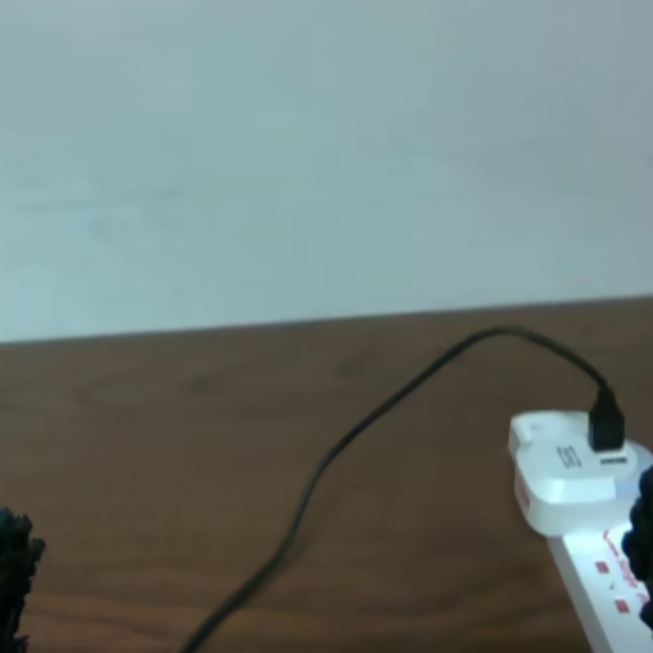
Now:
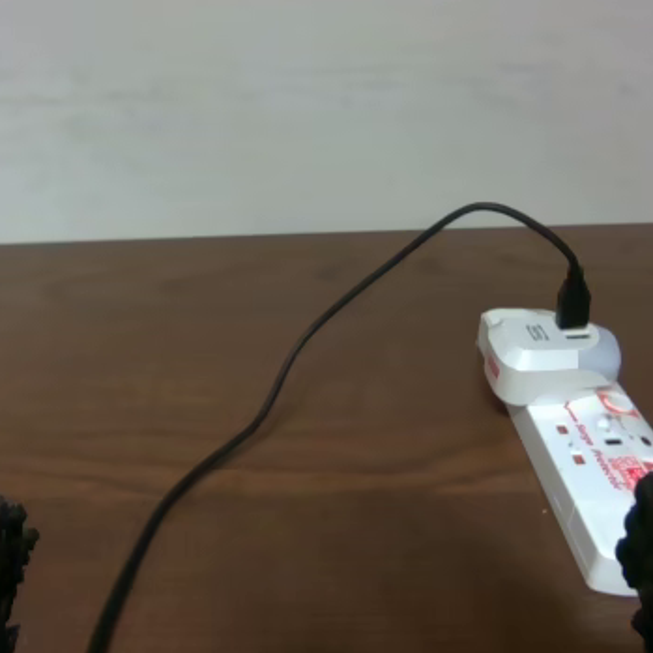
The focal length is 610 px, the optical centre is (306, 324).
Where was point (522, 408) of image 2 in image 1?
[558, 539]
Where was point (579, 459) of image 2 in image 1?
[622, 605]
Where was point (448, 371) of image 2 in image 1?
[479, 483]
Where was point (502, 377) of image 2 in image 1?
[533, 506]
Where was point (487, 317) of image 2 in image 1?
[518, 426]
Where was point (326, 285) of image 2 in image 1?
[352, 380]
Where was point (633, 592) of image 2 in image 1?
on the gripper
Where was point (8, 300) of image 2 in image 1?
[37, 406]
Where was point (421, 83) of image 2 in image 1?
[440, 169]
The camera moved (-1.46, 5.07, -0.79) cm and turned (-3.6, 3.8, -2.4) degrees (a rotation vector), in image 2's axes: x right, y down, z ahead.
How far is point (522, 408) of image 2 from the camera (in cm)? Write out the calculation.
Match in image 1: (558, 539)
Lens distortion: small
Corrected for the turn = (558, 539) rotated by (3.6, -3.8, 2.4) degrees = (499, 501)
Shift in y = 501 - 408 = 93 px
Pixels from centre = 501 - 324 = 177 px
Depth = (focal length * move down - pixels from centre * move ahead) / shift = (610 * 5.07 - 177 * (-0.79)) / 93 = (3092.7 - (-139.83)) / 93 = 3232.53 / 93 = 34.8 cm
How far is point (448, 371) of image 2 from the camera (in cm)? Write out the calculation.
Match in image 1: (479, 483)
Lens distortion: small
Corrected for the turn = (479, 483) rotated by (3.6, -3.8, 2.4) degrees = (428, 447)
Shift in y = 447 - 371 = 76 px
Pixels from centre = 447 - 324 = 123 px
Depth = (focal length * move down - pixels from centre * move ahead) / shift = (610 * 5.07 - 123 * (-0.79)) / 76 = (3092.7 - (-97.17)) / 76 = 3189.87 / 76 = 42.0 cm
